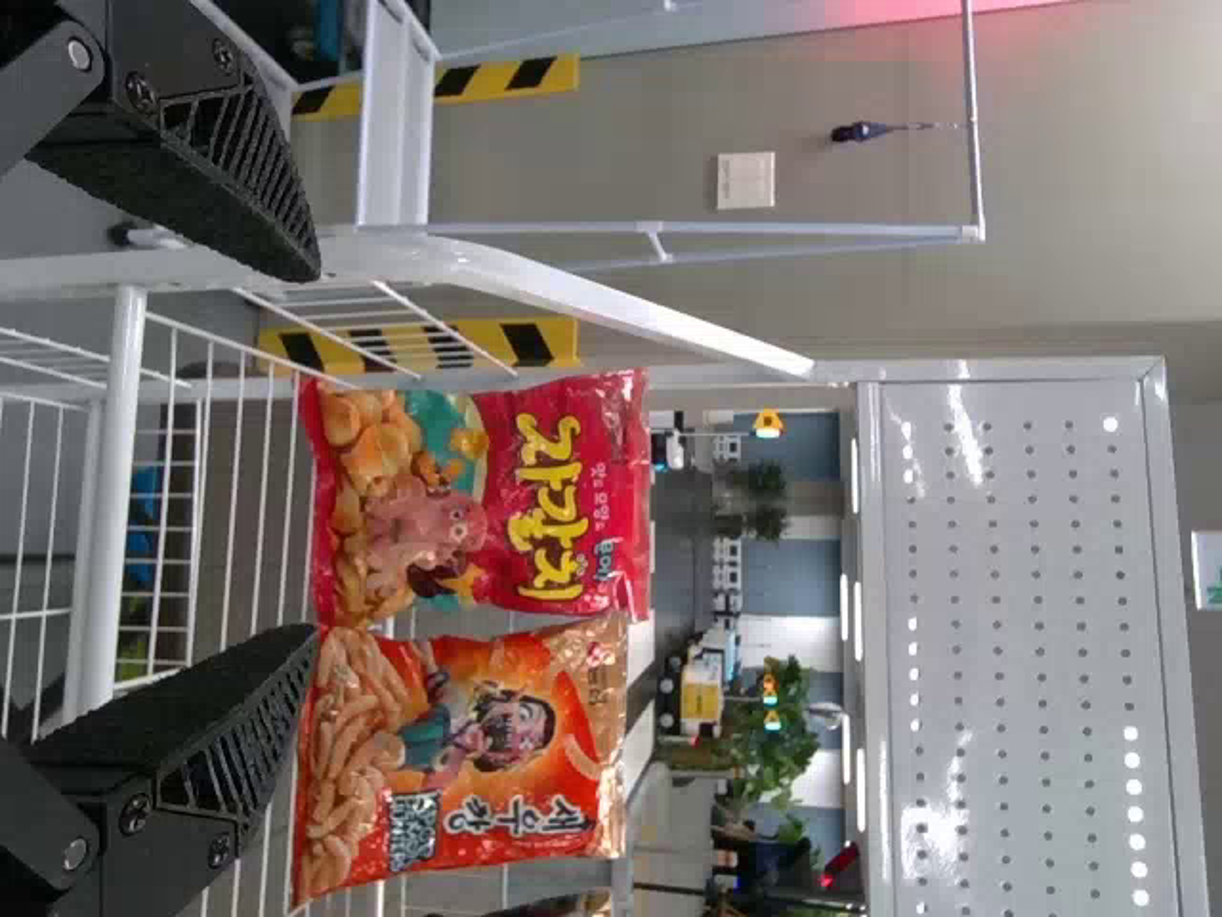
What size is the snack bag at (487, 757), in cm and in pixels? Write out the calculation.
Physical span: about 20.2 cm
Edges: (298, 766), (620, 751)
Apparent span = sqrt((620 - 298)^2 + (766 - 751)^2) = 322 px
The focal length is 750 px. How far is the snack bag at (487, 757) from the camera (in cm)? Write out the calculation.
Distance = focal length * physical span / apparent span = 750 * 20.2 / 322 = 47.0 cm
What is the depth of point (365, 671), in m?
0.458
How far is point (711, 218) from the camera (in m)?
1.571
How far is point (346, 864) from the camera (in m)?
0.447
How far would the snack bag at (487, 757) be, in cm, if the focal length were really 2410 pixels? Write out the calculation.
Distance = focal length * physical span / apparent span = 2410 * 20.2 / 322 = 151.2 cm
